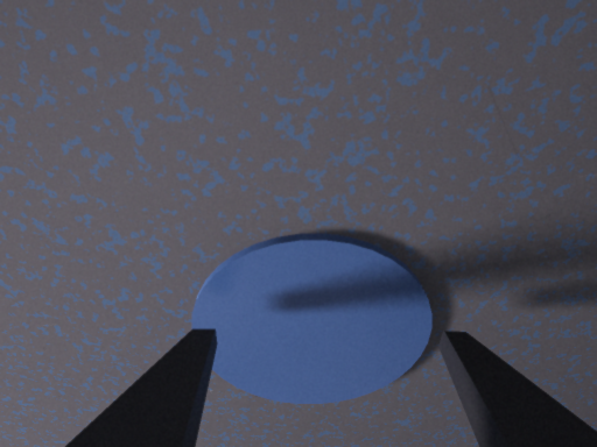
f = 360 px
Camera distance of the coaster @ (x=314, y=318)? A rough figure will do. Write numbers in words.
Five inches
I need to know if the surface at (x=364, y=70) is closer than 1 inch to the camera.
No
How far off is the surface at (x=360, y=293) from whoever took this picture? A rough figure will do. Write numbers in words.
Five inches
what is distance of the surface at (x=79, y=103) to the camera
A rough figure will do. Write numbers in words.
Four inches
